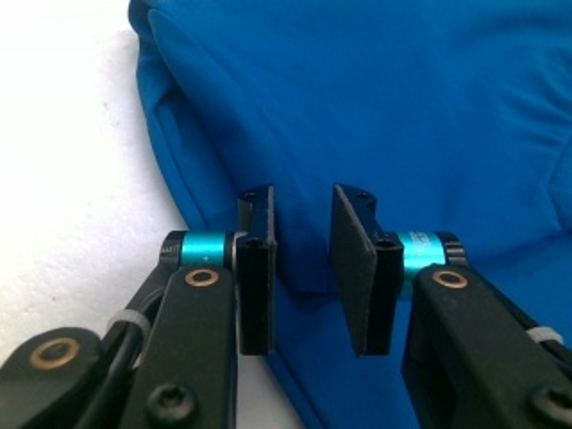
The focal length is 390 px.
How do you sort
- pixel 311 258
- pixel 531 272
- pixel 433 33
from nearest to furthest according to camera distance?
pixel 311 258 < pixel 531 272 < pixel 433 33

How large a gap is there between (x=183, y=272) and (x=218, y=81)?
0.065 m

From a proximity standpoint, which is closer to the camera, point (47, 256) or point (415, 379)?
point (415, 379)

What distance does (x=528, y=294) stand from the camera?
12.5 cm

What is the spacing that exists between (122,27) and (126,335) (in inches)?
5.21

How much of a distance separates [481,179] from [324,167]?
0.198ft

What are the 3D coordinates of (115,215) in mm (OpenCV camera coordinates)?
(-51, 0, 113)

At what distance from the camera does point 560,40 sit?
201mm

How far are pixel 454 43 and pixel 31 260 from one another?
7.38 inches

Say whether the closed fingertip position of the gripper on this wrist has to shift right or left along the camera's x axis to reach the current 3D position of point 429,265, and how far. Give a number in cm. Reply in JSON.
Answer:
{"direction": "right", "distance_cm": 2.2}

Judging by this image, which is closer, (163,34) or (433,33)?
(163,34)

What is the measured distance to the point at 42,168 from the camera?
0.115 meters

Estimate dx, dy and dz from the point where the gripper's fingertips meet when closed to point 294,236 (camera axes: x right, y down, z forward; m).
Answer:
(-0.003, 0.004, -0.009)

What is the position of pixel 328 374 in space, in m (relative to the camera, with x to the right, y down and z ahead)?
(0.010, 0.038, 0.092)

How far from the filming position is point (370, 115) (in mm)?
142

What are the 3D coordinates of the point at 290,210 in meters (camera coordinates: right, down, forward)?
(0.001, -0.001, 0.105)

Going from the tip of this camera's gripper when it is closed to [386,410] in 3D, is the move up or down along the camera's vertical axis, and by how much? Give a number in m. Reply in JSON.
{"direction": "down", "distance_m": 0.044}

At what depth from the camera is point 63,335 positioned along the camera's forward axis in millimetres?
58

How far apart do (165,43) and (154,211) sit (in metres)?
0.051

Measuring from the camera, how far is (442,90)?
0.535ft

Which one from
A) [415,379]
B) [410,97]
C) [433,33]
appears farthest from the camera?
[433,33]

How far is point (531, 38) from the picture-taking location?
0.640ft

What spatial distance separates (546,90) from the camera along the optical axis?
17.8 cm

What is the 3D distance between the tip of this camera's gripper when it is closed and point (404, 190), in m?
0.038

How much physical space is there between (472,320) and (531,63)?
0.172m

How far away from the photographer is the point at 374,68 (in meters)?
0.156

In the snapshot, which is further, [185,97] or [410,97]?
[410,97]
